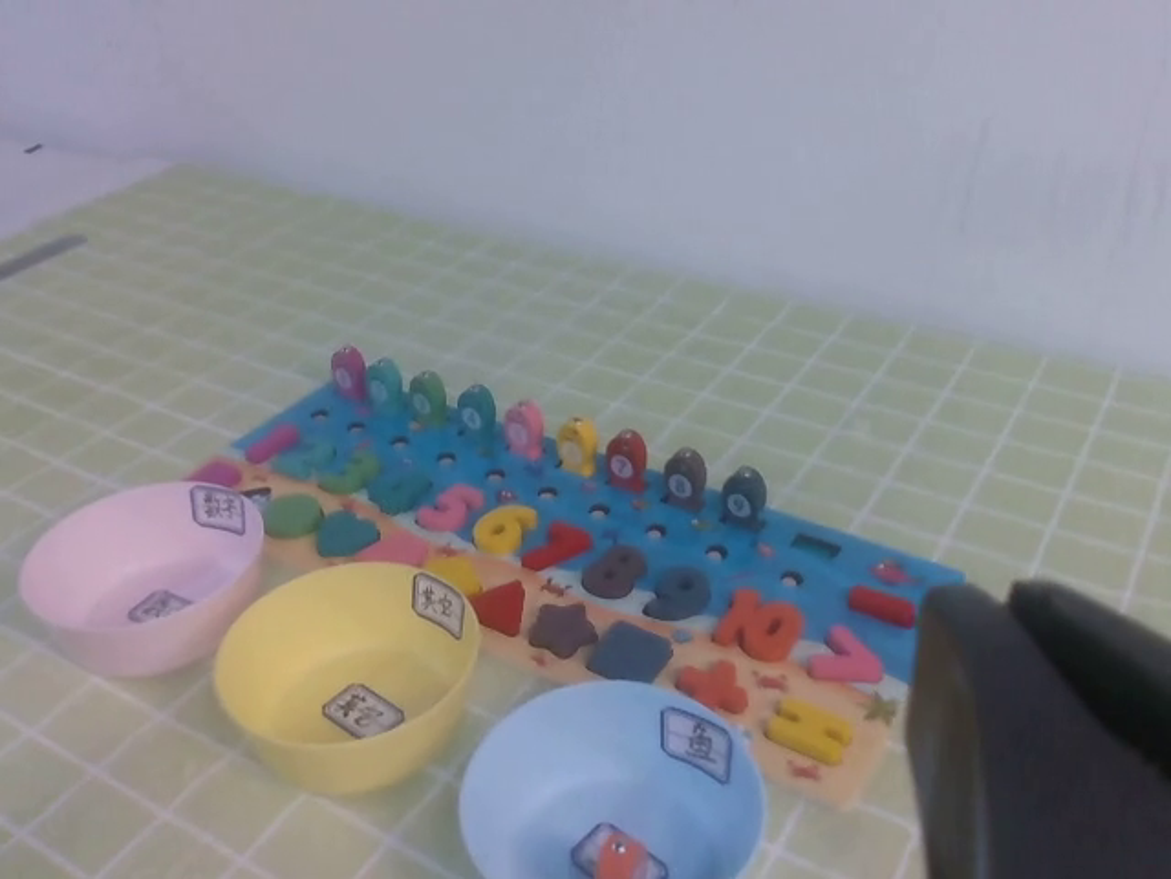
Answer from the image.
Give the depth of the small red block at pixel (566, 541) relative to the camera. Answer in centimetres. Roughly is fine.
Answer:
about 63 centimetres
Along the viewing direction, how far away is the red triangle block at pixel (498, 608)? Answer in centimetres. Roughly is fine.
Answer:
about 58 centimetres
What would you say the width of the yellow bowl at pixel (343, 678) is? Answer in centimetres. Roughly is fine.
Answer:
about 12 centimetres
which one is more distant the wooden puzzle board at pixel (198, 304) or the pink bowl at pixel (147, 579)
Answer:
the wooden puzzle board
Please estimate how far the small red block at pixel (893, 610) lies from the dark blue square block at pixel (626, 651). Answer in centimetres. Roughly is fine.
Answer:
about 14 centimetres
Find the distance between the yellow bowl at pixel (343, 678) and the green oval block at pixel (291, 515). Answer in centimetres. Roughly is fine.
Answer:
about 15 centimetres
